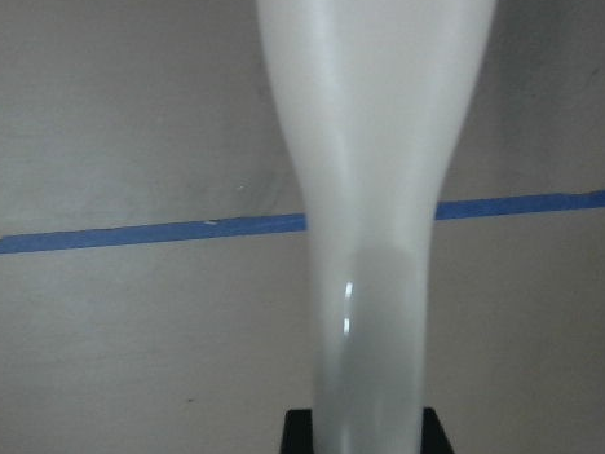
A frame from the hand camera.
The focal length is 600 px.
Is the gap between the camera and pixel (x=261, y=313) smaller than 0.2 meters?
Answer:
no
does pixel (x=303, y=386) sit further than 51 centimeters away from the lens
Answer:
no
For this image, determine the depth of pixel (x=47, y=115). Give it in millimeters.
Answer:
I'd estimate 282 millimeters.
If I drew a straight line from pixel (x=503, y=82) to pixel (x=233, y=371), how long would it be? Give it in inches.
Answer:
It's about 8.5 inches.
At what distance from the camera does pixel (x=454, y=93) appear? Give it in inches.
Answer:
I'd say 4.9 inches.
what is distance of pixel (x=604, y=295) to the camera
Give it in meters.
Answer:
Somewhere near 0.337 meters.
